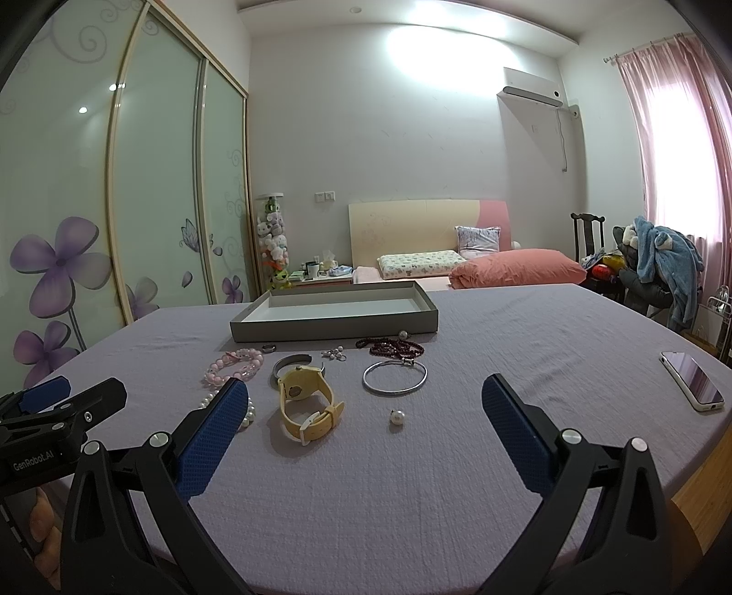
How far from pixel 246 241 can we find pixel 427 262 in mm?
1518

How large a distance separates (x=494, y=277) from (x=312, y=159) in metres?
1.832

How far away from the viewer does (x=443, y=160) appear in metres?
2.270

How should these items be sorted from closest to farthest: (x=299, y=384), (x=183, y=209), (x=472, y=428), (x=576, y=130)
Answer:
(x=472, y=428)
(x=299, y=384)
(x=183, y=209)
(x=576, y=130)

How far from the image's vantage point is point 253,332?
0.412m

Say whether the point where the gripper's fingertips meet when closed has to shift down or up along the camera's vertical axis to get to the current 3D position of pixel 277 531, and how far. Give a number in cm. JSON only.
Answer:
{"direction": "down", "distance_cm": 11.0}

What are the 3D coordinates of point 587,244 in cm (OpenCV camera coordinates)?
(208.8, -49.1, 201.9)

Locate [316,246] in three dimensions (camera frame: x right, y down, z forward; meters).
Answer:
(-0.433, -0.445, 2.427)

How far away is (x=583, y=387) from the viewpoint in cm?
22.4

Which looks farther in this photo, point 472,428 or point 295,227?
point 295,227

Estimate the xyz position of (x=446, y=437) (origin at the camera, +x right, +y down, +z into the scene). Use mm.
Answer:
(66, 114, 204)

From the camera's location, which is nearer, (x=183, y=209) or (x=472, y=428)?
(x=472, y=428)

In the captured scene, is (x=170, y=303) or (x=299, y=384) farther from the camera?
(x=170, y=303)

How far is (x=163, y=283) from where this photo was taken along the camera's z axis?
1134 millimetres

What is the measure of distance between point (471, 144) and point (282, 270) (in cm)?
206.9

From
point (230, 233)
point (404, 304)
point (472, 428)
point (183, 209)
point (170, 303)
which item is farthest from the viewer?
point (230, 233)

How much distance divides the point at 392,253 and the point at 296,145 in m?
1.299

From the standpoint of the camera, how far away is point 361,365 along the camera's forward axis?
335mm

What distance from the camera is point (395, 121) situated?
2.167 meters

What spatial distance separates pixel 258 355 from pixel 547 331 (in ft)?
1.391

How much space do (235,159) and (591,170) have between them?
11.651 ft

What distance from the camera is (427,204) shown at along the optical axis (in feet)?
7.581

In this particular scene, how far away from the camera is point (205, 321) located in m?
0.525

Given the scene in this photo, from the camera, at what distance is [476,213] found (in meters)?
2.321

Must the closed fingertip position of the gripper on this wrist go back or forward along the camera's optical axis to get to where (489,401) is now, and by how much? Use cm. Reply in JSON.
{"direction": "back", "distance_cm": 3.5}

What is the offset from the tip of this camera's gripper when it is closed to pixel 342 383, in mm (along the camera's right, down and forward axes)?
(-26, 59, 170)

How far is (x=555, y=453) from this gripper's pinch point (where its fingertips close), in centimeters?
9.0
